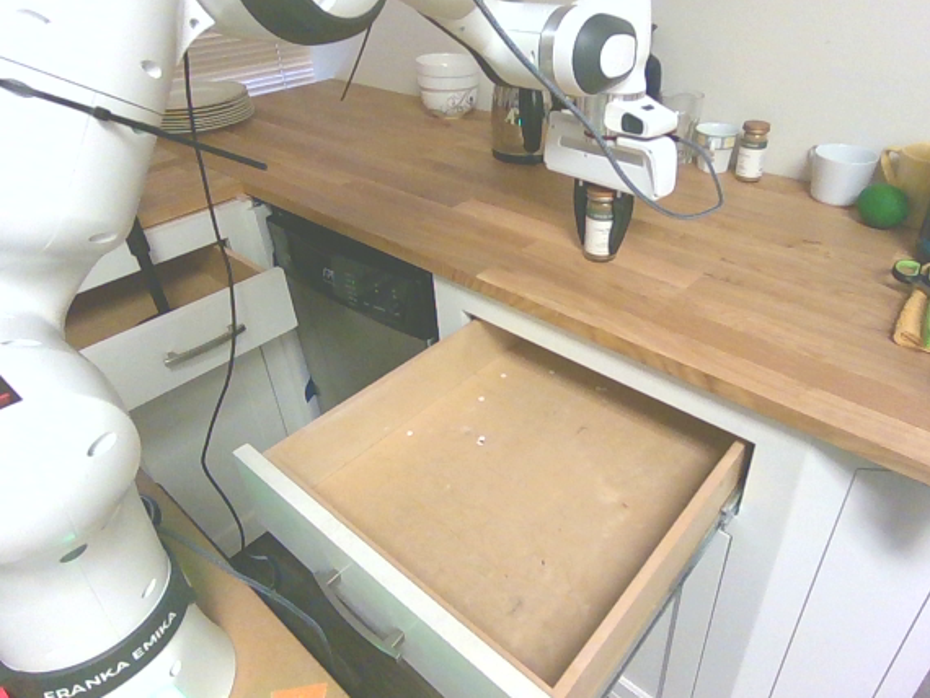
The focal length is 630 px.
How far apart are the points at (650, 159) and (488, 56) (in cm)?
22.8
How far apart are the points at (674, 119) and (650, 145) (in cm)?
5.0
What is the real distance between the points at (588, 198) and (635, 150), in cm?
11.1
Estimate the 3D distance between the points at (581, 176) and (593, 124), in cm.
9.2
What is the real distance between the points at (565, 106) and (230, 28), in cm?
52.9
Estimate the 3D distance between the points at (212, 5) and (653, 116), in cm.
51.4
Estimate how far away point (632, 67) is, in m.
0.727
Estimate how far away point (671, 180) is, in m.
0.792
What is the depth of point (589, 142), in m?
0.842
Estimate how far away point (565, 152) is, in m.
0.876
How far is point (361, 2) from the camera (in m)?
0.376
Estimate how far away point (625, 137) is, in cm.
78.3
